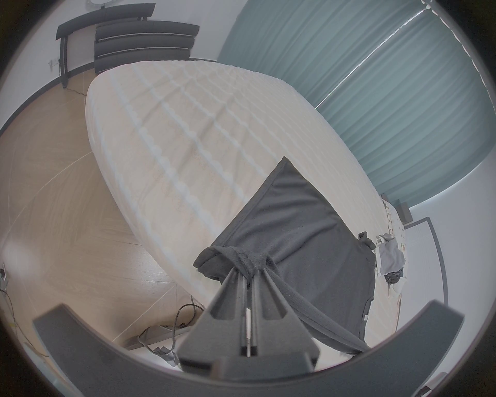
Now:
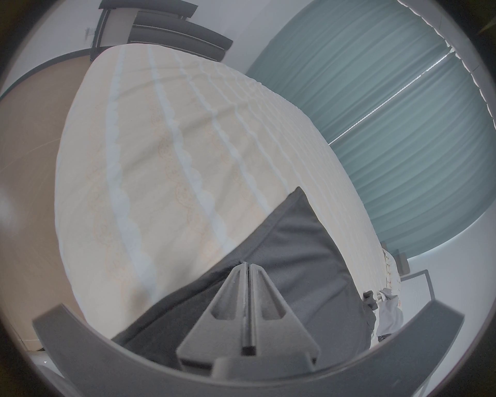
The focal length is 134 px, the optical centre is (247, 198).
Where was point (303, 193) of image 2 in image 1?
[288, 160]
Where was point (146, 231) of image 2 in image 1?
[202, 199]
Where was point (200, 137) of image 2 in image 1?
[211, 138]
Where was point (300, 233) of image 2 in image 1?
[290, 187]
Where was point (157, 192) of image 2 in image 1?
[201, 178]
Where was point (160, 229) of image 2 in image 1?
[209, 196]
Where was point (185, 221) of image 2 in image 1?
[220, 190]
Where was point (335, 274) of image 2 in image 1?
[325, 215]
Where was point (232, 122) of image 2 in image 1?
[227, 119]
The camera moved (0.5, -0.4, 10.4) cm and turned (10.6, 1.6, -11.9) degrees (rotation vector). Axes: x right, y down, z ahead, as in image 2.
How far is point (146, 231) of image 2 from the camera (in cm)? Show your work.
In image 1: (202, 199)
Lens distortion: too large to triangulate
Depth by eye ≈ 9.2 cm
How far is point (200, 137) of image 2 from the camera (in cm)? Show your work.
In image 1: (211, 138)
Lens distortion: too large to triangulate
Depth by eye ≈ 16.7 cm
